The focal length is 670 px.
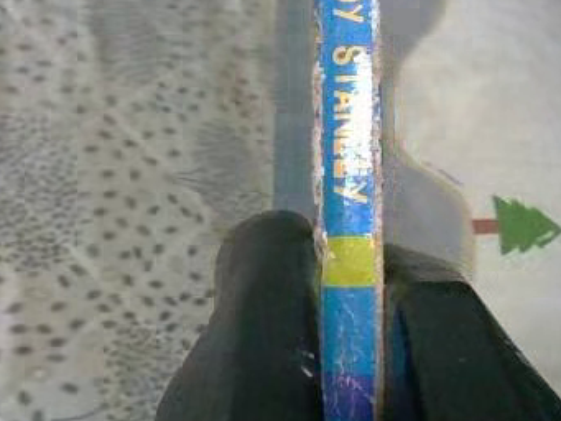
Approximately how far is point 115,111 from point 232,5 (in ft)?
0.618

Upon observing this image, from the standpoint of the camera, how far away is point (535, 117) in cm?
50.0

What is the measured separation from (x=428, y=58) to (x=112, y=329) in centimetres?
31.5

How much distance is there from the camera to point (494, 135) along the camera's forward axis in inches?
19.33

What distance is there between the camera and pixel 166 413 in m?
0.065

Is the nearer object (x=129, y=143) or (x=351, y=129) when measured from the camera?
(x=351, y=129)

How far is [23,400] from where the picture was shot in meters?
0.356

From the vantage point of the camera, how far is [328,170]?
0.080 m

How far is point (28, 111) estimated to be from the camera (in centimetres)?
43.7

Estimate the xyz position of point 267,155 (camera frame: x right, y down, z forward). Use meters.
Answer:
(-0.011, -0.045, 0.546)

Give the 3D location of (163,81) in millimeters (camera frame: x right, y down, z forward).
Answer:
(-90, -99, 516)

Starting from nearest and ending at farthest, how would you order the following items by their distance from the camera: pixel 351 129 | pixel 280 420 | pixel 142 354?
pixel 280 420 → pixel 351 129 → pixel 142 354

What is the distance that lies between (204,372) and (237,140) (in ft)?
1.561

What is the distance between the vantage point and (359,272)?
75mm

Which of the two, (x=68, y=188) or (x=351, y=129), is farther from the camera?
(x=68, y=188)

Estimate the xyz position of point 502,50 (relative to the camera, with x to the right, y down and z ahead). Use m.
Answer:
(0.175, -0.127, 0.525)

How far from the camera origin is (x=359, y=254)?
0.248 feet

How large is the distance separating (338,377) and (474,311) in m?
0.016

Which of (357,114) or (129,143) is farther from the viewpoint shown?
(129,143)

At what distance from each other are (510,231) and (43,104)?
32.9cm

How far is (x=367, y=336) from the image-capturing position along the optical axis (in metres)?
0.072

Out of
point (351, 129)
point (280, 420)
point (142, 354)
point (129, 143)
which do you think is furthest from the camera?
point (129, 143)

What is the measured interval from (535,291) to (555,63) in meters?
0.196
